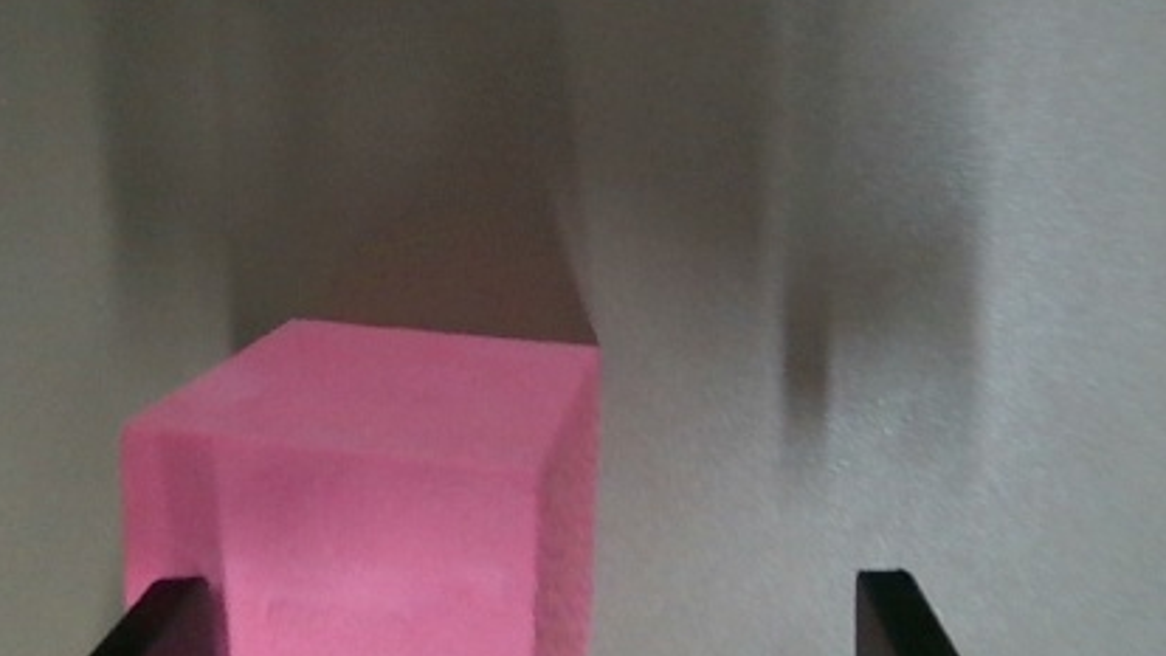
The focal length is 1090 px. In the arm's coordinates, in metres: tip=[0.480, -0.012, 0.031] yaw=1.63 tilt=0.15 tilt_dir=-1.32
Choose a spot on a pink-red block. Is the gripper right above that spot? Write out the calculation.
Pink-red block: pixel (381, 570)
Going straight down, the gripper lands at: (537, 589)
Error right in the image ≈ -0.016 m
Error up in the image ≈ 0.013 m
Image right, in the arm's axes = (cos(yaw), sin(yaw)) = (cos(1.63), sin(1.63)) = (-0.059, 0.998)
Image up, in the arm's axes = (-sin(yaw), cos(yaw)) = (-0.998, -0.059)
Move = error right · image right + error up · image up = -0.016 · (-0.059, 0.998) + 0.013 · (-0.998, -0.059) = (-0.012, -0.017) m
Goal = tip + move = (0.480, -0.012) + (-0.012, -0.017) = (0.468, -0.029) m
Distance to move = √((-0.012)² + (-0.017)²) = 0.021 m
Lined up (within 0.02 m)? 0.021 ≥ 0.02, so no
